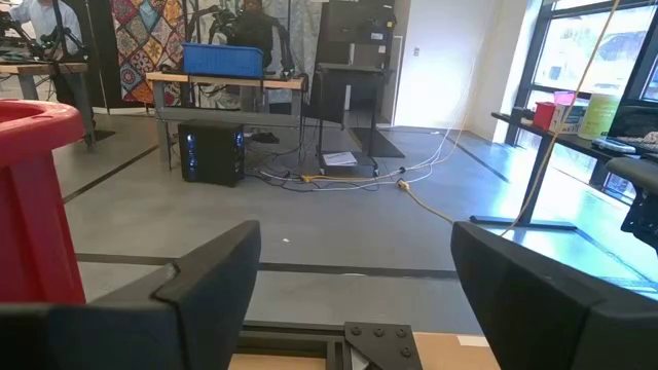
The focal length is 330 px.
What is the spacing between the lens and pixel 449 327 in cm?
146.2

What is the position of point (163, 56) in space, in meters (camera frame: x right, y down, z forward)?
(-2.345, -1.825, 4.800)

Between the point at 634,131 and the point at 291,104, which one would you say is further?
the point at 291,104

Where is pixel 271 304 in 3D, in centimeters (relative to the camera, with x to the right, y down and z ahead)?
(-25.0, 54.9, 151.6)

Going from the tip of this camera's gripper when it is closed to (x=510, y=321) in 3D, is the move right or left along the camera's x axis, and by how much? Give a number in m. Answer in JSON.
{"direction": "right", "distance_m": 0.032}

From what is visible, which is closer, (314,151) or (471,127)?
(314,151)

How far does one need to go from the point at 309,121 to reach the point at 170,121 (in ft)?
3.983

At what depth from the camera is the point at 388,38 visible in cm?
275.1

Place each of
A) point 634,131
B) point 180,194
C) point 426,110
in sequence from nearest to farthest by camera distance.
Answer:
point 634,131, point 180,194, point 426,110

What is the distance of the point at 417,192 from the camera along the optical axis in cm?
286.0

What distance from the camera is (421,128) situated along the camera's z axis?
5.103 metres

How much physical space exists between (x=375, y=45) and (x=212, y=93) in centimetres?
145.9

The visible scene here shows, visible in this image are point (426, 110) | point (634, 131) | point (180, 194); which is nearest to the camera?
point (634, 131)

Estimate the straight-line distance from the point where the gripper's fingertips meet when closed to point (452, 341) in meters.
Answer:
0.259

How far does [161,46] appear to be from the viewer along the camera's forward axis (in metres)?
4.758

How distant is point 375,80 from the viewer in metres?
2.806

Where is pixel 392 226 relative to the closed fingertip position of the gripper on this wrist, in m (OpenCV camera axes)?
(0.426, 0.274, 2.162)

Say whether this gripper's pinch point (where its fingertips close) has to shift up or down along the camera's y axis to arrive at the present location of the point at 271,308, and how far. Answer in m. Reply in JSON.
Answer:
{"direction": "down", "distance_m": 0.539}

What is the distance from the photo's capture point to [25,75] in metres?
2.496

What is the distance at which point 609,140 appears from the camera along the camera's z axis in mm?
1464

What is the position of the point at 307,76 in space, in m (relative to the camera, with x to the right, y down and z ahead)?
(-0.167, -0.913, 2.879)

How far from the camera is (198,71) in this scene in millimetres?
2500

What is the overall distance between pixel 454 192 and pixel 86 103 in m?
3.494

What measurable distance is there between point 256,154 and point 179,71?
915mm

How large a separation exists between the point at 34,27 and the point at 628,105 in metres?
4.128

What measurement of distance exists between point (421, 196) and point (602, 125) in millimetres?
1380
